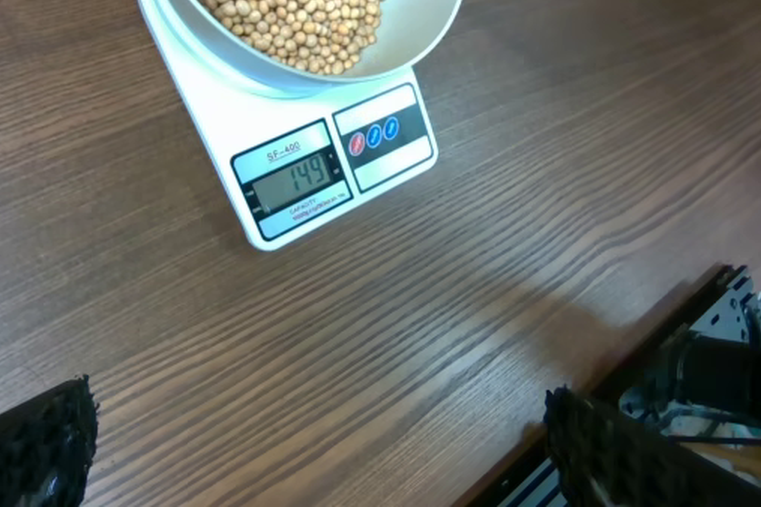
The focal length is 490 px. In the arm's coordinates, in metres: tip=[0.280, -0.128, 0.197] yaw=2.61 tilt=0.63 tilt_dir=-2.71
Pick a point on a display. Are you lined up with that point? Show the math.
Display: at (303, 177)
Where the gripper would land if lowered vertically: (194, 308)
Offset right in the picture ≈ 0.061 m
Offset up in the picture ≈ 0.081 m
Picture right, in the arm's axes = (cos(yaw), sin(yaw)) = (cos(2.61), sin(2.61)) = (-0.862, 0.507)
Picture up, in the arm's axes = (-sin(yaw), cos(yaw)) = (-0.507, -0.862)
Move = offset right × picture right + offset up × picture up = 0.061 × (-0.862, 0.507) + 0.081 × (-0.507, -0.862) = (-0.094, -0.039) m
New position = tip + move = (0.280, -0.128) + (-0.094, -0.039) = (0.186, -0.167) m
Distance to move = √((-0.094)² + (-0.039)²) = 0.102 m
Lined up (within 0.02 m)? 0.102 ≥ 0.02, so no
